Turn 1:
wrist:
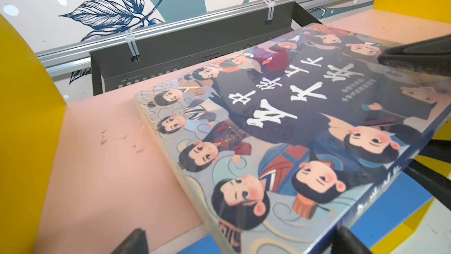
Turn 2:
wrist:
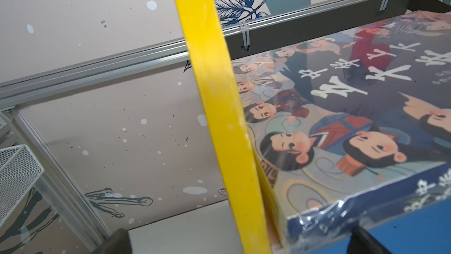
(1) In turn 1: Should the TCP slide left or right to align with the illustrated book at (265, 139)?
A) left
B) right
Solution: B
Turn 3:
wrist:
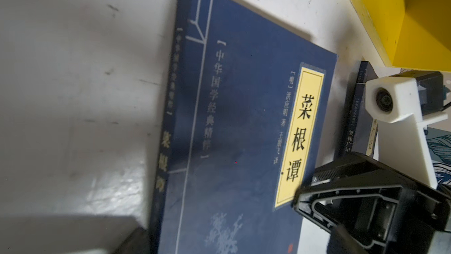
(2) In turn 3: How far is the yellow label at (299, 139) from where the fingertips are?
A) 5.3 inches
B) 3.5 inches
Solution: B
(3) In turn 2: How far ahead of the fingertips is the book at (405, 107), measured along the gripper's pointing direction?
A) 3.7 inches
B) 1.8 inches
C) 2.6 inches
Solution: B
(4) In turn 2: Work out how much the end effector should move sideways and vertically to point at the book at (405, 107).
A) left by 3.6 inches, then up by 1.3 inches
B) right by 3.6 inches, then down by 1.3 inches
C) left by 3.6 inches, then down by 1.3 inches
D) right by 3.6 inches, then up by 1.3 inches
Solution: D
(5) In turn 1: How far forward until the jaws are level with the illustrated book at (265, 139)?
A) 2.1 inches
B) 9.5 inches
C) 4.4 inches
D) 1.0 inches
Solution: A
